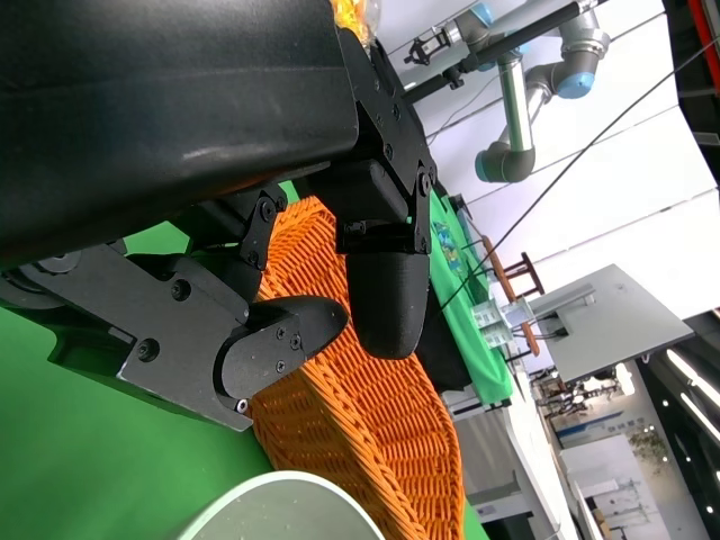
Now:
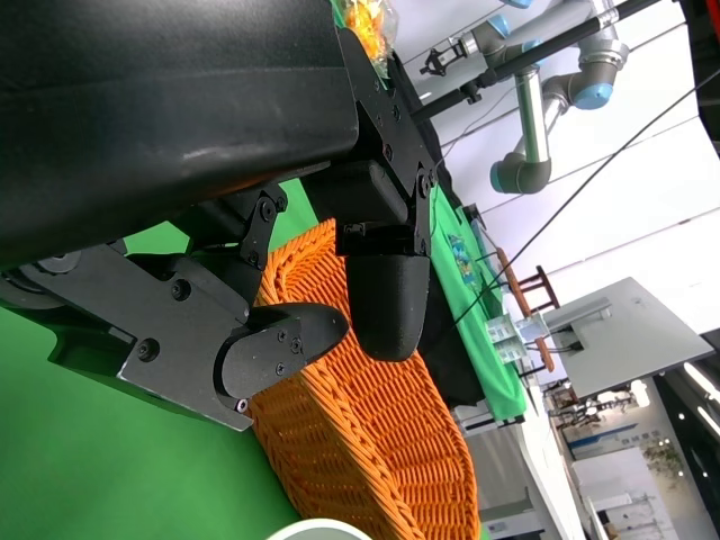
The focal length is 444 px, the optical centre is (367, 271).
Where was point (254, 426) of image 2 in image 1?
hidden
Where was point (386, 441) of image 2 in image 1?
[372, 418]
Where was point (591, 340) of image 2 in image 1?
[575, 326]
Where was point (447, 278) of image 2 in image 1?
[433, 265]
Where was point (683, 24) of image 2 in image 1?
[662, 13]
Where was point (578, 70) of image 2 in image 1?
[561, 59]
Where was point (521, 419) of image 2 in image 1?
[507, 402]
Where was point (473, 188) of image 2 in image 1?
[458, 178]
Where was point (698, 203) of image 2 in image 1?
[678, 190]
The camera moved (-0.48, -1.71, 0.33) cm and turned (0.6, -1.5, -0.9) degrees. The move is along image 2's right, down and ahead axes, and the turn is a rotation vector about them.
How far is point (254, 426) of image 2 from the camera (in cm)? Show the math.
Match in image 1: hidden, so can't triangulate
Depth ≈ 30.6 cm
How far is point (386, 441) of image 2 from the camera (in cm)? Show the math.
Match in image 1: (372, 418)
Lens distortion: small
Without the rotation = (372, 418) rotated by (-0.6, 1.5, 0.9) degrees = (381, 423)
Shift in y = 423 − 441 = -18 px
Pixels from centre = 423 − 271 = 152 px
Depth = (focal length × move down − pixels from centre × move ahead) / shift = (444 × (-1.71) − 152 × 0.33) / (-18) = (-759.24 − 50.16) / (-18) = -809.4 / (-18) = 45.0 cm
